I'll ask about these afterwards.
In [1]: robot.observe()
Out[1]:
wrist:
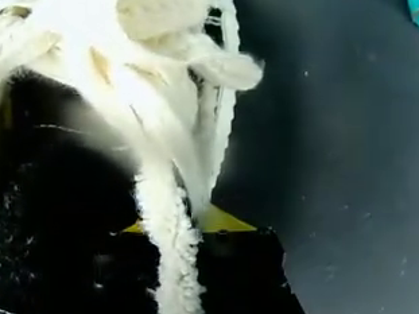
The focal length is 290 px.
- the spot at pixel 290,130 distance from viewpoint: 14 centimeters.
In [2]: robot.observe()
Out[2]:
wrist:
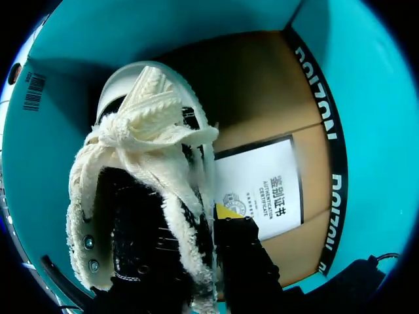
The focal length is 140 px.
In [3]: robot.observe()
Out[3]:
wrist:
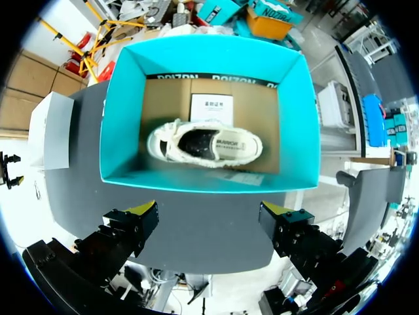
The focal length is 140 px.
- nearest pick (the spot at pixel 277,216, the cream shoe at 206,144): The spot at pixel 277,216.
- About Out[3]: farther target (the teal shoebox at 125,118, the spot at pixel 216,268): The spot at pixel 216,268.
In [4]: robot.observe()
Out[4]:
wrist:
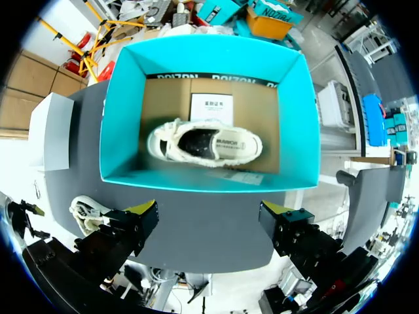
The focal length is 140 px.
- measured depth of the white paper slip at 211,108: 35 centimeters.
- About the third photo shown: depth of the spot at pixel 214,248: 35 centimeters.
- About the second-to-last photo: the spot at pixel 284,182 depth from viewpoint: 23 centimeters.
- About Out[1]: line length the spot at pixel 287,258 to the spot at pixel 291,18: 13 centimeters.
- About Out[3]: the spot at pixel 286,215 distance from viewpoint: 8 centimeters.
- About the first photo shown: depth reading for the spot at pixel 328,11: 13 centimeters.
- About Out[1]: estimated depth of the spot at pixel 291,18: 13 centimeters.
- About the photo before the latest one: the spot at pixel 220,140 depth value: 31 centimeters.
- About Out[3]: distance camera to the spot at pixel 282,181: 24 centimeters.
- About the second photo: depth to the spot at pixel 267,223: 13 centimeters.
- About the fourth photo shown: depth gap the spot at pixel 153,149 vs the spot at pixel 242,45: 8 centimeters.
